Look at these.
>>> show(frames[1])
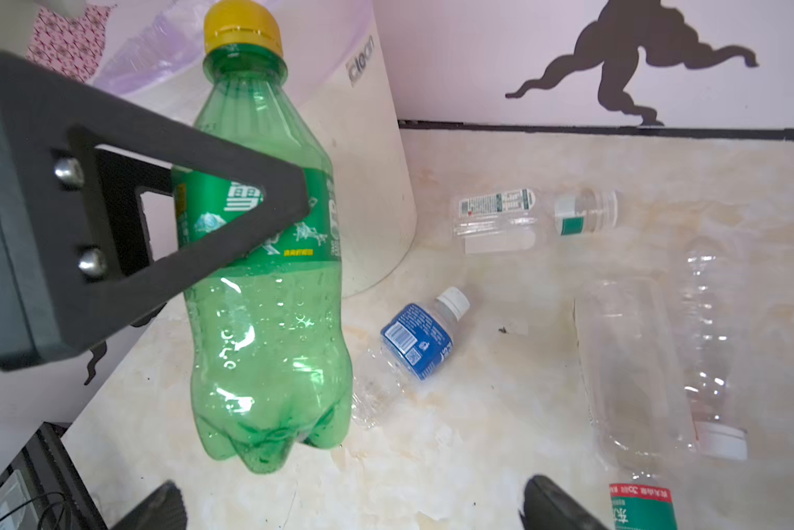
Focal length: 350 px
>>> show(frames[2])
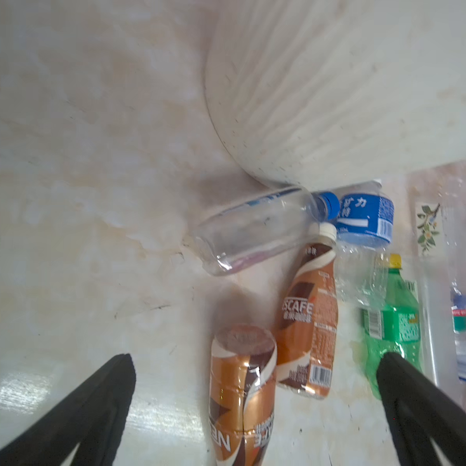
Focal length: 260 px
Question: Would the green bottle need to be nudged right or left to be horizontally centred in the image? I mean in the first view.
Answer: right

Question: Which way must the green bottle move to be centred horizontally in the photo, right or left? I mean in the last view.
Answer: left

